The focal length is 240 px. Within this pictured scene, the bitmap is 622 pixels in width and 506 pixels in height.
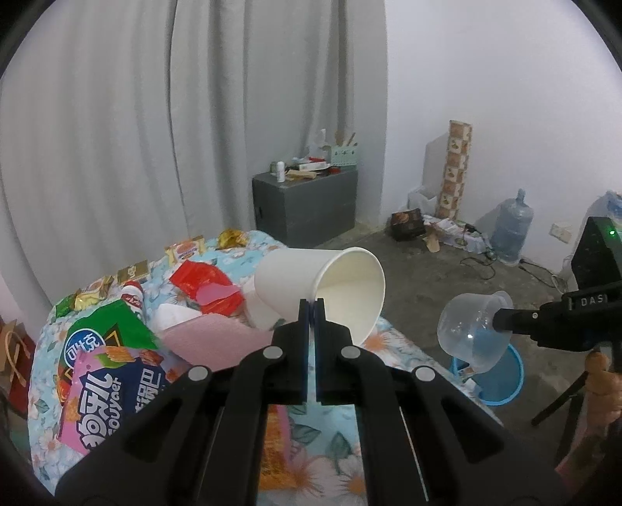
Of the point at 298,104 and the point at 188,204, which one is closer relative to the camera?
the point at 188,204

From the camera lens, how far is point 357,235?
1.473 metres

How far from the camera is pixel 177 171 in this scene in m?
0.895

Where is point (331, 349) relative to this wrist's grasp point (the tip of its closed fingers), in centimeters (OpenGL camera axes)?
(0.7, -0.3, 4.8)

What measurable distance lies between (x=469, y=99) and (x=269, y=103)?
1.317 meters

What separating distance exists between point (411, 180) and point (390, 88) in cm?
70.9

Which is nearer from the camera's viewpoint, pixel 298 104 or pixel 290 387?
pixel 290 387

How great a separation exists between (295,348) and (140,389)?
0.565 ft

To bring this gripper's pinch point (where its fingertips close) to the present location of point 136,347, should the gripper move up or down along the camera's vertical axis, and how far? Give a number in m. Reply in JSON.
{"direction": "down", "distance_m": 0.068}

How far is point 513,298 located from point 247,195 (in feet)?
4.954

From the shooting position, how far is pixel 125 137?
649mm

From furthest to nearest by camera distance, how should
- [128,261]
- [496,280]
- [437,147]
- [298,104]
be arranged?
[437,147]
[298,104]
[496,280]
[128,261]

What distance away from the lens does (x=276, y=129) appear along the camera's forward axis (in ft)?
3.917

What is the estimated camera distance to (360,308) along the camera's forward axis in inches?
6.58

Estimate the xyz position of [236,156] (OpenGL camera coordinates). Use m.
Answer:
(-0.352, 0.420, -1.018)

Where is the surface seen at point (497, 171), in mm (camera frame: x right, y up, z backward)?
(1234, 506, -1178)

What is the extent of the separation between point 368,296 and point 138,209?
101.7cm

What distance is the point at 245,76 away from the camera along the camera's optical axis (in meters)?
0.882

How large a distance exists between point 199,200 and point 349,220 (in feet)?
2.947

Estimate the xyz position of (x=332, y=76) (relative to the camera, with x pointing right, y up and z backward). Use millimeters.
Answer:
(128, 1093, -1250)

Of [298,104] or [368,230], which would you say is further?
[368,230]

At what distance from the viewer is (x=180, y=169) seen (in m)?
0.891

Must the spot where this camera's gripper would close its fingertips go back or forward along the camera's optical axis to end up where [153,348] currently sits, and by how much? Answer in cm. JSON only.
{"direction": "forward", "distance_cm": 5.9}

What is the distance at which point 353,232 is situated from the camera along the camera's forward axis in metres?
1.505

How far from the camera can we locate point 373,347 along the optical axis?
25.4cm

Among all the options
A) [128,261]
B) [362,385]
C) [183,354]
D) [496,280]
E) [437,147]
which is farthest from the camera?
[437,147]

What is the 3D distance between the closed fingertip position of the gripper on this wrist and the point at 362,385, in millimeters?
71
